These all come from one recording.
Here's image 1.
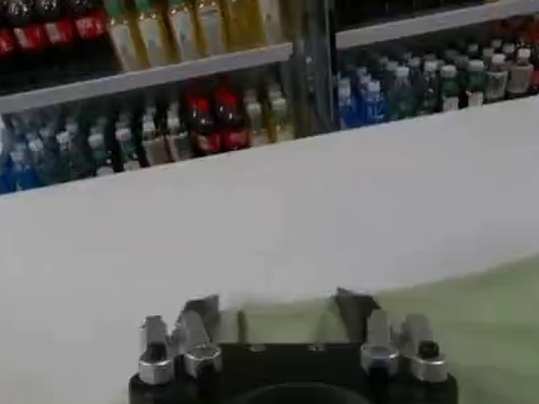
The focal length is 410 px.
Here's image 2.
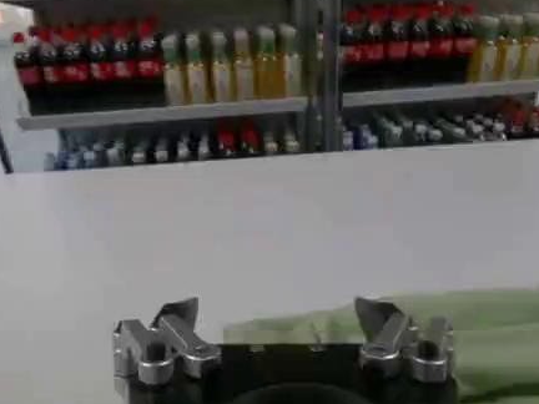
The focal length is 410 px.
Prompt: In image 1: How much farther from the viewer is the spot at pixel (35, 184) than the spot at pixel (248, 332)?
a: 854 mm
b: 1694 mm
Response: a

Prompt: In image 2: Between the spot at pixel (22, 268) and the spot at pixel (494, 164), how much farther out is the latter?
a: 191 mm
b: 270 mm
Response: a

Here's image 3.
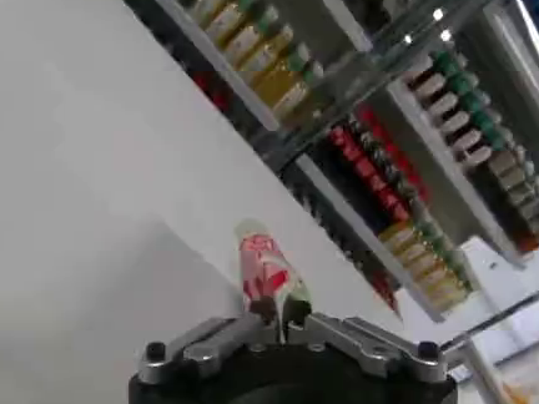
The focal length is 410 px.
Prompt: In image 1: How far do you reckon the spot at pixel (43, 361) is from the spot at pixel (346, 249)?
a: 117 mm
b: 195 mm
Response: b

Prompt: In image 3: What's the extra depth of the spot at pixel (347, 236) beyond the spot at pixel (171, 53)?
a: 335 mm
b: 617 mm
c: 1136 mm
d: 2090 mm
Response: a

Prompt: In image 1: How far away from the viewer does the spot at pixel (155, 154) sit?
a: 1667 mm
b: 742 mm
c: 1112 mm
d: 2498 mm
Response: c

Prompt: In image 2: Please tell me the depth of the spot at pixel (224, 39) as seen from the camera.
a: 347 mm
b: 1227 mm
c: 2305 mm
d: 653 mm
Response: b

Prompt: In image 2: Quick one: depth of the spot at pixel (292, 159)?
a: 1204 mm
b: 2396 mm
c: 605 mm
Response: c

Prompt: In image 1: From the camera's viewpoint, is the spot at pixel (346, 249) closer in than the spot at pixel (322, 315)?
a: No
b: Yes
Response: a

